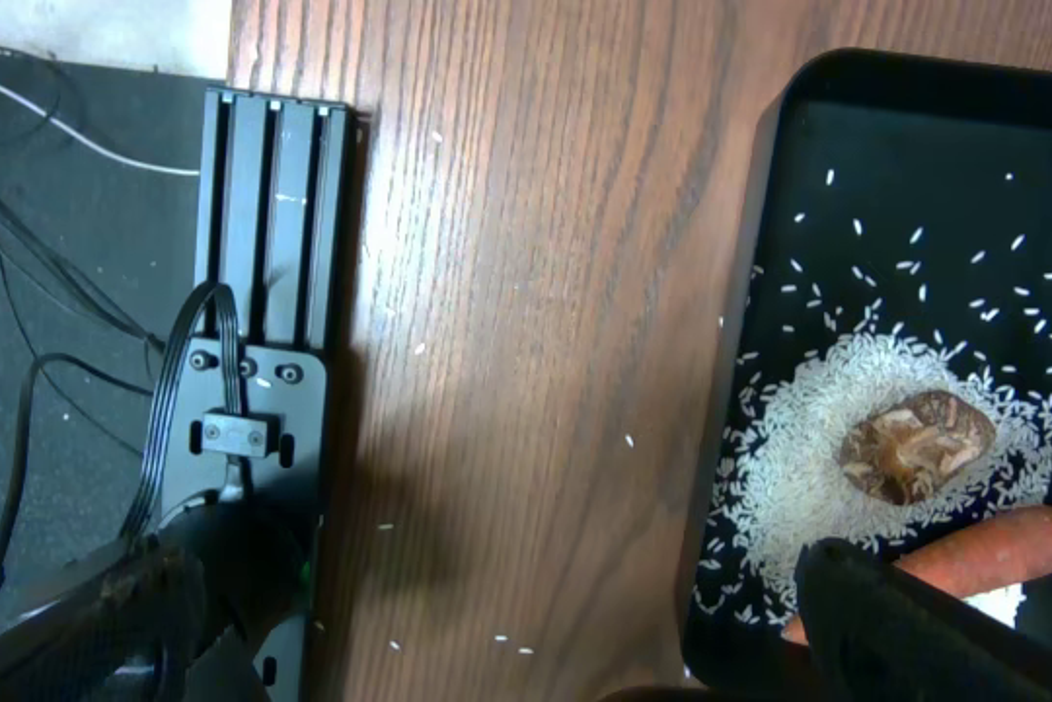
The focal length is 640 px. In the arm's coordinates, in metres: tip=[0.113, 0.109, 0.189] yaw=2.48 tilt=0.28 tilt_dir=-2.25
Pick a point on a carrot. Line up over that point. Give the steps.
Carrot: pixel (1023, 545)
Going straight down, the gripper lands at: (497, 348)
Error right in the image ≈ 0.234 m
Error up in the image ≈ -0.079 m
Image right, in the arm's axes = (cos(yaw), sin(yaw)) = (cos(2.48), sin(2.48)) = (-0.789, 0.614)
Image up, in the arm's axes = (-sin(yaw), cos(yaw)) = (-0.614, -0.789)
Move = error right × image right + error up × image up = 0.234 × (-0.789, 0.614) + (-0.079) × (-0.614, -0.789) = (-0.136, 0.206) m
New position = tip + move = (0.113, 0.109) + (-0.136, 0.206) = (-0.023, 0.315) m
Length of the move = √((-0.136)² + 0.206²) = 0.247 m
Lined up before the move (within 0.02 m)? 0.247 ≥ 0.02, so no
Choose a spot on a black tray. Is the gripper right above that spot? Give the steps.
Black tray: pixel (971, 149)
Going straight down, the gripper lands at: (497, 348)
Error right in the image ≈ 0.204 m
Error up in the image ≈ 0.092 m
Image right, in the arm's axes = (cos(yaw), sin(yaw)) = (cos(2.48), sin(2.48)) = (-0.789, 0.614)
Image up, in the arm's axes = (-sin(yaw), cos(yaw)) = (-0.614, -0.789)
Move = error right × image right + error up × image up = 0.204 × (-0.789, 0.614) + 0.092 × (-0.614, -0.789) = (-0.217, 0.053) m
New position = tip + move = (0.113, 0.109) + (-0.217, 0.053) = (-0.104, 0.162) m
Length of the move = √((-0.217)² + 0.053²) = 0.223 m
Lined up (within 0.02 m)? 0.223 ≥ 0.02, so no
